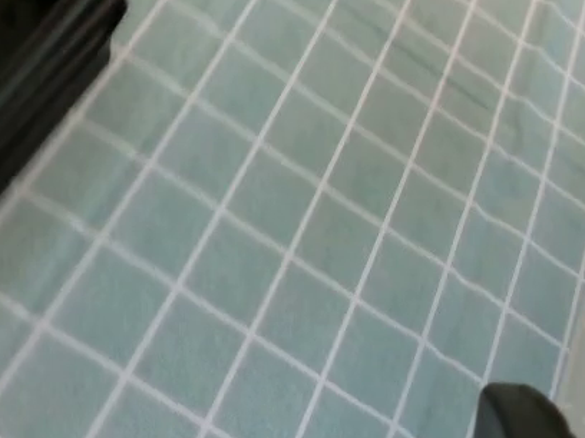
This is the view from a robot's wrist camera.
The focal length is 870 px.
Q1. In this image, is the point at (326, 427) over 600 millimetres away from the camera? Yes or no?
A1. no

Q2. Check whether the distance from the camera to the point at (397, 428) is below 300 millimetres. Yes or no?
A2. no

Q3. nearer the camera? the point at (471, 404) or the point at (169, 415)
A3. point at (169, 415)

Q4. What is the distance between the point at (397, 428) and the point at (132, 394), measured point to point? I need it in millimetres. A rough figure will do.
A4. 138

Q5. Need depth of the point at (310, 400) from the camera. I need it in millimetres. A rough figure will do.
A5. 417

